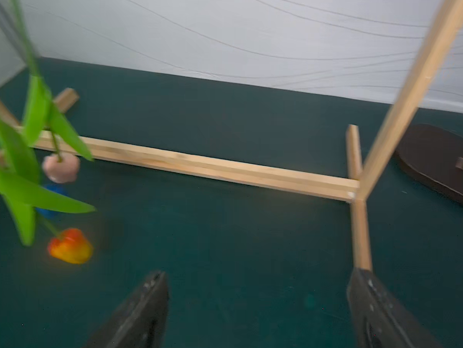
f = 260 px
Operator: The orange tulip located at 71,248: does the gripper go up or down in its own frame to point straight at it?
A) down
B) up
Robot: A
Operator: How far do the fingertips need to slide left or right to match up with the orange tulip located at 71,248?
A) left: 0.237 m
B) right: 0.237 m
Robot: A
